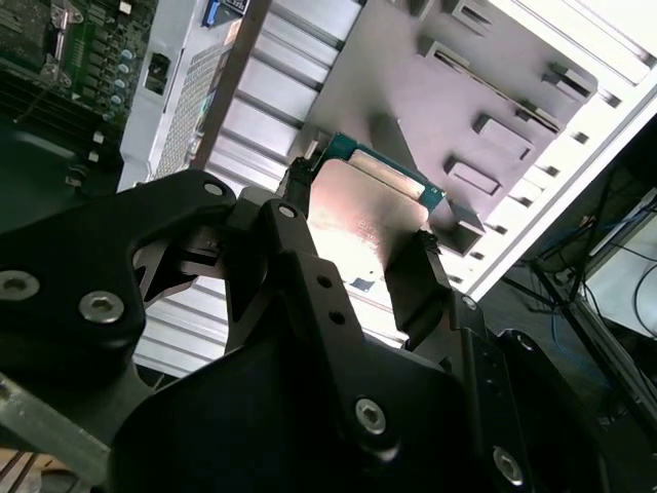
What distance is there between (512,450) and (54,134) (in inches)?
17.25

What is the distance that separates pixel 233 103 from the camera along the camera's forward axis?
380mm

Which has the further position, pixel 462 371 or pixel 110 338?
pixel 462 371

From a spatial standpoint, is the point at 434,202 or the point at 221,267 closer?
the point at 221,267

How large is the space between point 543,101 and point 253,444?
0.407m

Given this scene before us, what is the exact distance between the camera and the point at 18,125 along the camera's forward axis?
0.370 metres

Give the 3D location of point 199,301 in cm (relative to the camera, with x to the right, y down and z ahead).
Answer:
(-16.0, 7.2, 51.4)

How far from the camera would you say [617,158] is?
126.4 cm

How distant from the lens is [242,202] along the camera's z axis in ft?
0.368

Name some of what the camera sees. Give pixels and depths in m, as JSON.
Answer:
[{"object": "cpu", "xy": [361, 216], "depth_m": 0.143}]

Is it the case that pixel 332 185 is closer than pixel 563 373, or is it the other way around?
pixel 332 185

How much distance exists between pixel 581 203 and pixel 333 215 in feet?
4.930

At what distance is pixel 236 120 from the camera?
0.389 m

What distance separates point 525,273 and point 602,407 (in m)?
1.069

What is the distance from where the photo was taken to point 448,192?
16.60 inches

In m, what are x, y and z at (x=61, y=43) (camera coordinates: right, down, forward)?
(-0.217, -0.164, 0.329)

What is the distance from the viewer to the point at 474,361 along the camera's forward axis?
0.089 meters

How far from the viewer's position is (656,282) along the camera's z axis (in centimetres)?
138.0
